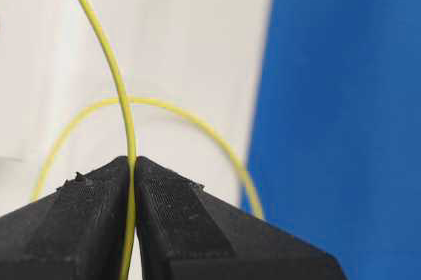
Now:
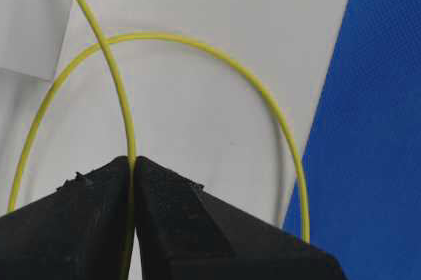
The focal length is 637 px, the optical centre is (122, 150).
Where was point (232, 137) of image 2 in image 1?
hidden
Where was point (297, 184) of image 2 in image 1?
hidden
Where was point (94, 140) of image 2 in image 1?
hidden
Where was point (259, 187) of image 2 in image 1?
hidden
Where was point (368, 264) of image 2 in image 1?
out of view
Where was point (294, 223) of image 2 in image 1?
hidden
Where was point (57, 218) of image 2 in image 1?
on the gripper
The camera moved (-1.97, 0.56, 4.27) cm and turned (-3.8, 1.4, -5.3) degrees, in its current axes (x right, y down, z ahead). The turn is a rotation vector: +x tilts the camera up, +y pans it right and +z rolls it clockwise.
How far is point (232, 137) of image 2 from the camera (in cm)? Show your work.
In image 1: hidden, so can't triangulate
Estimated depth ≈ 21.6 cm
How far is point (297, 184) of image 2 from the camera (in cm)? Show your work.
In image 1: hidden, so can't triangulate
Estimated depth ≈ 22.3 cm
